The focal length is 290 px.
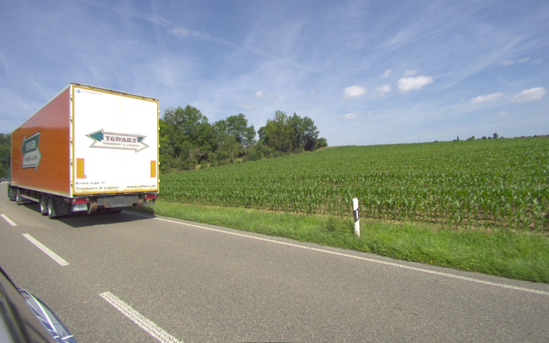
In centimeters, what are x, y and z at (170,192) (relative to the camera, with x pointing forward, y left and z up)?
(846, 296, -63)

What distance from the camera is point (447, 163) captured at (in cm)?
2455

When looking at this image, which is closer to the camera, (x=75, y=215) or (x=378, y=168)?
(x=75, y=215)

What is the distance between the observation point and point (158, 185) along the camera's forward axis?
26.7ft

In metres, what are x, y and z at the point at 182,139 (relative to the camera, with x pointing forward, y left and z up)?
(8.73, 2.67, 0.94)

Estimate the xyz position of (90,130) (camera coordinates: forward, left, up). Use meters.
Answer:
(6.85, 4.32, 0.94)

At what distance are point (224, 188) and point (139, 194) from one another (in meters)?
14.1

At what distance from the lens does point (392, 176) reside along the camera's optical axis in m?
17.3

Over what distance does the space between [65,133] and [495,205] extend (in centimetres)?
1245

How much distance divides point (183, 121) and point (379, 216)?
6840mm

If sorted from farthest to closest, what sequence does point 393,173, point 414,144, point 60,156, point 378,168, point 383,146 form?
point 383,146
point 414,144
point 378,168
point 393,173
point 60,156

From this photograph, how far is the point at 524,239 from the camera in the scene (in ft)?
18.6

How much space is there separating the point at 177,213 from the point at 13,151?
12489 millimetres

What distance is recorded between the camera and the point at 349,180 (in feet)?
59.1

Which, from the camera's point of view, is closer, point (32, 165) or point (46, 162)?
point (46, 162)

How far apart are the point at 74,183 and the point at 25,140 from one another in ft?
27.5

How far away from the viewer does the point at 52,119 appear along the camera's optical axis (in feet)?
30.6

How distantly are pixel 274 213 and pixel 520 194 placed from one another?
324 inches

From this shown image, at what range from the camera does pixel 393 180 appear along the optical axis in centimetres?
1686

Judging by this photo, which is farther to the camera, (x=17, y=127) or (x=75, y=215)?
(x=17, y=127)

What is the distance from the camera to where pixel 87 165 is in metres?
6.79

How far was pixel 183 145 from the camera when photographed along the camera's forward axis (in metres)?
8.81

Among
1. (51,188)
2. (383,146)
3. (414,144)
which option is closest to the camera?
(51,188)
